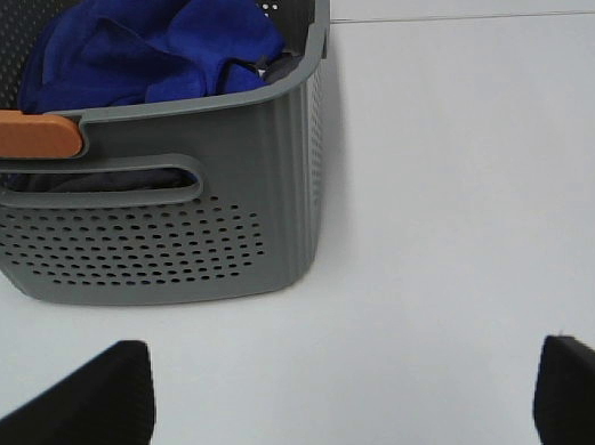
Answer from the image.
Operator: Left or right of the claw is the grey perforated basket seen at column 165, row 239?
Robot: My answer: left.
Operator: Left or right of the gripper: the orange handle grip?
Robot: Left for the orange handle grip.
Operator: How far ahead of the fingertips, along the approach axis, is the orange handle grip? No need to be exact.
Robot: 17 centimetres from the fingertips.
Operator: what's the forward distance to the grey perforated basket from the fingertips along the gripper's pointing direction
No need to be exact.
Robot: The grey perforated basket is 23 centimetres ahead.
